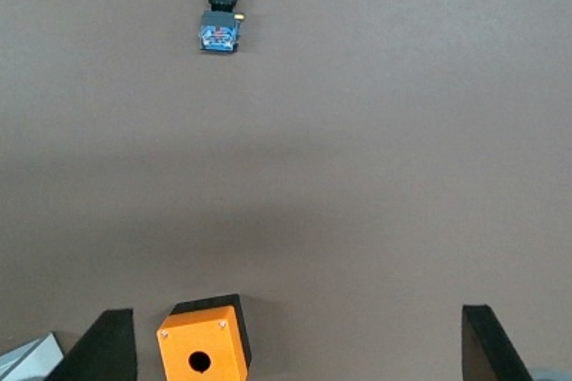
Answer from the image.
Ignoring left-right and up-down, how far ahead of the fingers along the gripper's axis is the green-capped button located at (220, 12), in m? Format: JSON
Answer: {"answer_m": 0.408}
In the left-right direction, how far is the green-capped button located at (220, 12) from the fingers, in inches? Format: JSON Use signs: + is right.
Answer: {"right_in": -3.9}
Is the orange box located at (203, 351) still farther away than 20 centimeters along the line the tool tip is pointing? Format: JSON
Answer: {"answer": true}
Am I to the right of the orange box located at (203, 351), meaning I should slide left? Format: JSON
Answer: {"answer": true}
